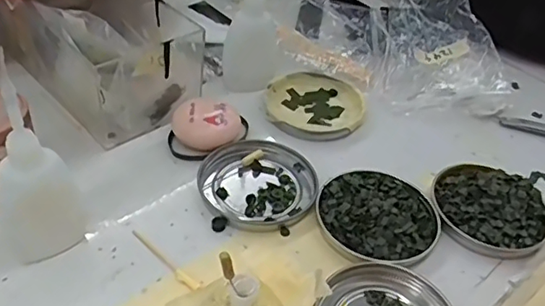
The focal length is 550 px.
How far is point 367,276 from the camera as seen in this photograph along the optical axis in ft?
1.077

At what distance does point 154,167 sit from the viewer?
0.385 m

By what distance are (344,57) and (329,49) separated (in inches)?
0.59

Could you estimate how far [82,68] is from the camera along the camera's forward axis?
0.359 meters

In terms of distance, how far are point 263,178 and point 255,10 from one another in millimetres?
133

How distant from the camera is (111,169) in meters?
0.381

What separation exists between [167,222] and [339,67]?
0.212 metres

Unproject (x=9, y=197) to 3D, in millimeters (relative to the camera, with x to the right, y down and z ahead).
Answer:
(-138, 23, 290)

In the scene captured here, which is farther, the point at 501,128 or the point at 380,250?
the point at 501,128

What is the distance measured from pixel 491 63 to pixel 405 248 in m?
0.212

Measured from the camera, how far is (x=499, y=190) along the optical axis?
14.95 inches

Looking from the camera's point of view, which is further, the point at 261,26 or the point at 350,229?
the point at 261,26

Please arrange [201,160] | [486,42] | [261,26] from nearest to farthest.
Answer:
1. [201,160]
2. [261,26]
3. [486,42]

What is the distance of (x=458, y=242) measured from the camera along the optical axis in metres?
0.358

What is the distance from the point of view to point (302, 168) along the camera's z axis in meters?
0.395

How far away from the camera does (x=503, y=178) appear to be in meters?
0.388

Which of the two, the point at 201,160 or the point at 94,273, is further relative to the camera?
the point at 201,160

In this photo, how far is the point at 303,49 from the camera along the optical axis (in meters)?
0.511

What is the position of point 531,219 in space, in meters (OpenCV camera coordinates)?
(0.173, 0.044, 0.368)

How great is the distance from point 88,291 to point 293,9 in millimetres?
364

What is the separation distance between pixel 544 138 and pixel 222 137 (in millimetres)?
266

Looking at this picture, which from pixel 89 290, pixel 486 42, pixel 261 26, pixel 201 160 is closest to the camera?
pixel 89 290

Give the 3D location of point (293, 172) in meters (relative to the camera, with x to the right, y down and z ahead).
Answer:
(0.015, 0.014, 0.395)
